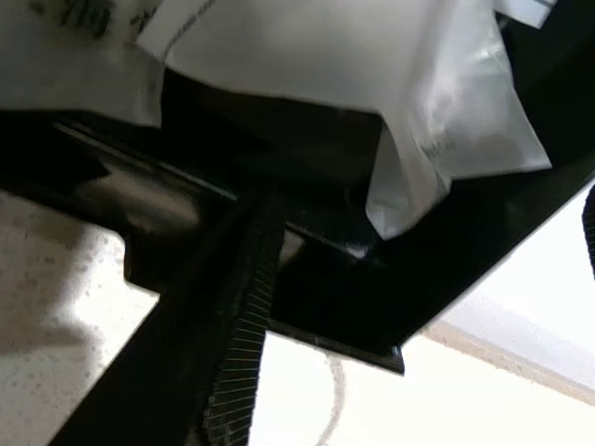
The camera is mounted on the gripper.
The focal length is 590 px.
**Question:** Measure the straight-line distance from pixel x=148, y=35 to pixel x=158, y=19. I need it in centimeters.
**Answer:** 0.4

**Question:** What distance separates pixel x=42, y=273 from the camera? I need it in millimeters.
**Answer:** 196

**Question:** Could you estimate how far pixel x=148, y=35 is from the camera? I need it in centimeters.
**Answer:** 12.4

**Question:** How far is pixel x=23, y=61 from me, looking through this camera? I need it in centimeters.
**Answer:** 12.3

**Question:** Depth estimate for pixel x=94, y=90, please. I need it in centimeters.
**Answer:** 13.0

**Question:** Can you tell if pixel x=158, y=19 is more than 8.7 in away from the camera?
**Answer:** No

